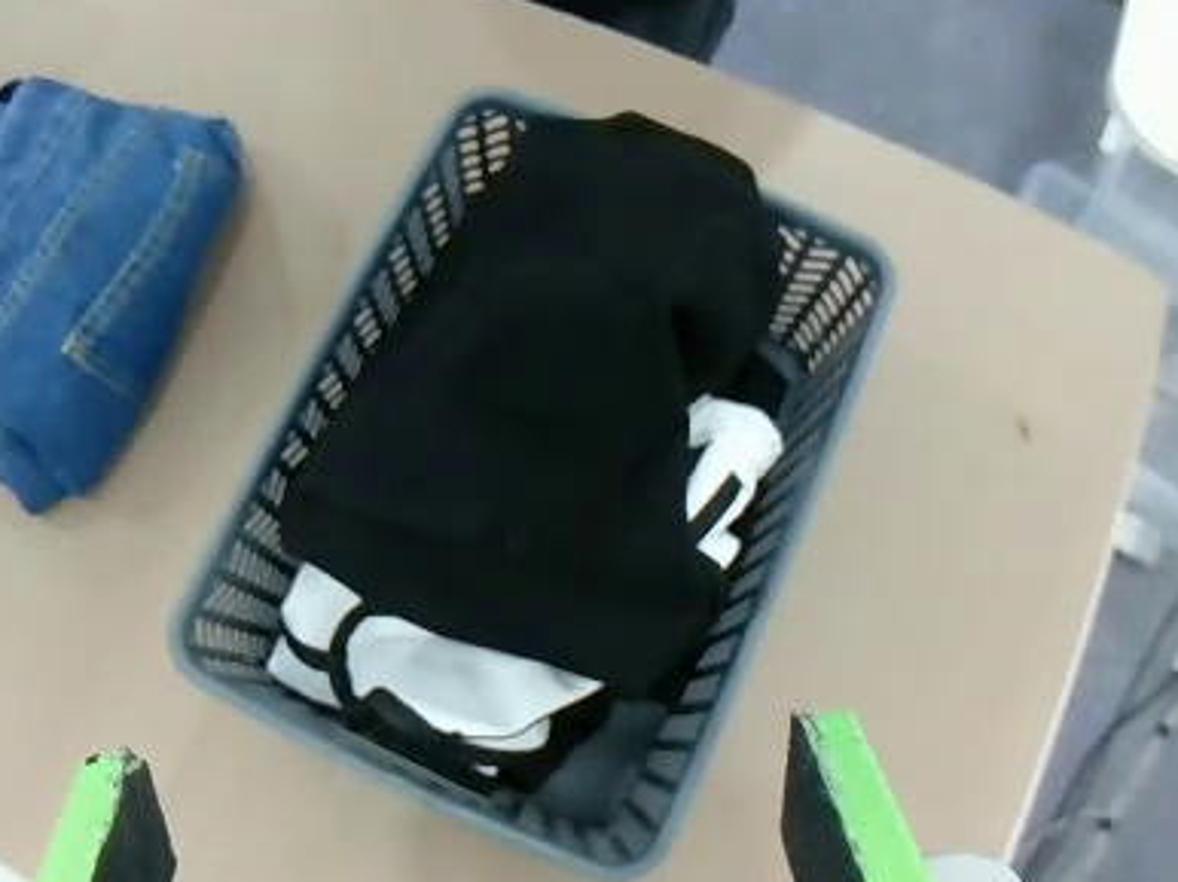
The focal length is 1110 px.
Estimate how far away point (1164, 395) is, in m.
1.100
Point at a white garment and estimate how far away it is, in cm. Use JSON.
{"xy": [495, 697], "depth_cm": 43.9}
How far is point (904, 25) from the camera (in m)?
1.675
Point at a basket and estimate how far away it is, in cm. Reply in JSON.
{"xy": [834, 306], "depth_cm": 52.9}
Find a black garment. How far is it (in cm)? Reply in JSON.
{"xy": [495, 483], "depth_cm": 40.4}
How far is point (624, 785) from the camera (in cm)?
53.8
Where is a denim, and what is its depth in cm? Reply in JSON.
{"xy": [32, 312], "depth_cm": 53.5}
